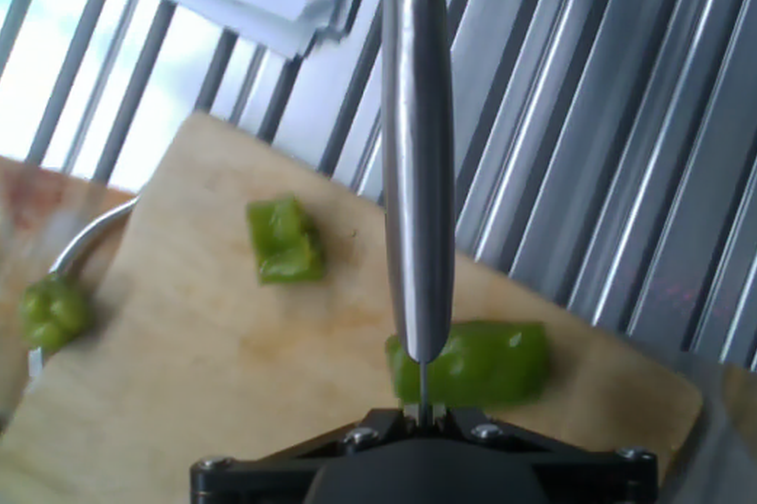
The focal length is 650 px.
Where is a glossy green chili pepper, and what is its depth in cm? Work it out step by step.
Pixel: (282, 230)
Edges: (277, 199), (293, 281)
Apparent size = √((293 − 277)² + (281 − 199)²) = 84 px
True size ≈ 4.4 cm
Distance = focal length × true size ÷ apparent size = 650 × 4.4 ÷ 84 = 34.0 cm
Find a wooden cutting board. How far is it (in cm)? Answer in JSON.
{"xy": [227, 365], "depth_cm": 36.2}
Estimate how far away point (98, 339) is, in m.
0.361
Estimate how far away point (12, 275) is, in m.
0.375
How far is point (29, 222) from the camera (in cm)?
37.7
